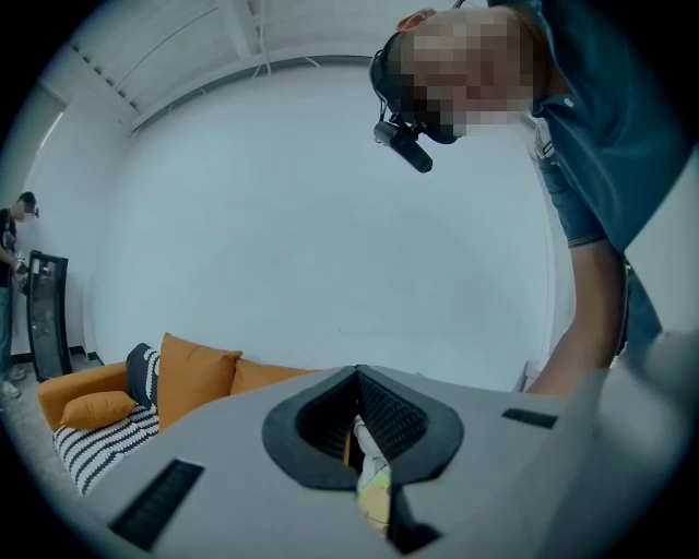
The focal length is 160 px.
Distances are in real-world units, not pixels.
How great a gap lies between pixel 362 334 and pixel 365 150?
76.8cm

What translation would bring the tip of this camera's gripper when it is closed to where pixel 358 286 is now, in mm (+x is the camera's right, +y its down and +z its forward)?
(18, -40, 446)

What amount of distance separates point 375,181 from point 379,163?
0.351ft

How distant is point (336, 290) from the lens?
0.554m

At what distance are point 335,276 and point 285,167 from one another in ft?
1.782

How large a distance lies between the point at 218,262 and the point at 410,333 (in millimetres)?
783

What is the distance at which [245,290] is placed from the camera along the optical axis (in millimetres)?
549

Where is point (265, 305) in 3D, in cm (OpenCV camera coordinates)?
(-30.3, 8.0, 54.6)

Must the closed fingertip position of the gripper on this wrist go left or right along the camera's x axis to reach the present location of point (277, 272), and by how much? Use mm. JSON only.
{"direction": "left", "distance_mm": 270}

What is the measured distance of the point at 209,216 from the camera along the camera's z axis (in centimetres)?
59.4

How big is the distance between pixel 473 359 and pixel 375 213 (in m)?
0.696

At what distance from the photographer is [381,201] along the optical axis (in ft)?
1.942

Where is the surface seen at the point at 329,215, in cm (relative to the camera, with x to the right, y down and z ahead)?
(-8.1, -25.1, 58.6)

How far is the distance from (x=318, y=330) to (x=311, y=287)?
0.484ft

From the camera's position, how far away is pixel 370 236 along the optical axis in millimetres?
578

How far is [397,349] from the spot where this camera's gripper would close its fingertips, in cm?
48.1

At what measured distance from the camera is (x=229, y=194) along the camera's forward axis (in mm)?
604

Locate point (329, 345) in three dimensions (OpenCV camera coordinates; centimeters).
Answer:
(-7.4, 21.4, 53.8)

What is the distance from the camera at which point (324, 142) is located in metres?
0.618

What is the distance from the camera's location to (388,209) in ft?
1.934

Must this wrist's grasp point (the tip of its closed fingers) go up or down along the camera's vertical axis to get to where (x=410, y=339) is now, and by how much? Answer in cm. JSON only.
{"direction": "down", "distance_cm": 14.2}

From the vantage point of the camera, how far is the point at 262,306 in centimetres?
54.5
